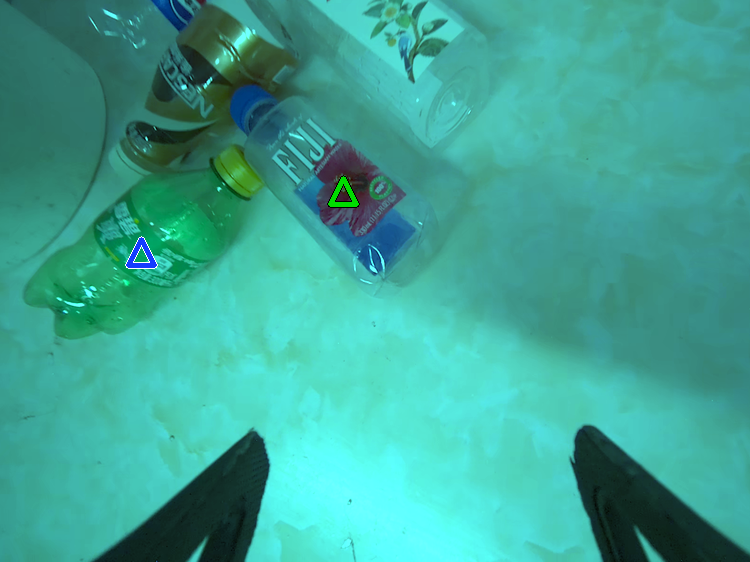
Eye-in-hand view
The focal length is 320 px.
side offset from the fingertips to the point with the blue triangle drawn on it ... left by 6.6 inches
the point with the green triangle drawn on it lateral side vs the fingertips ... left
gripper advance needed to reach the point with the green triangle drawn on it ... 4.4 inches
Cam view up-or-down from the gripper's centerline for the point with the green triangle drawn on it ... up
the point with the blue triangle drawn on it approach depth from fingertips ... 4.6 inches
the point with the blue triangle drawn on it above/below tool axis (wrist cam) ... up by 0.3 inches
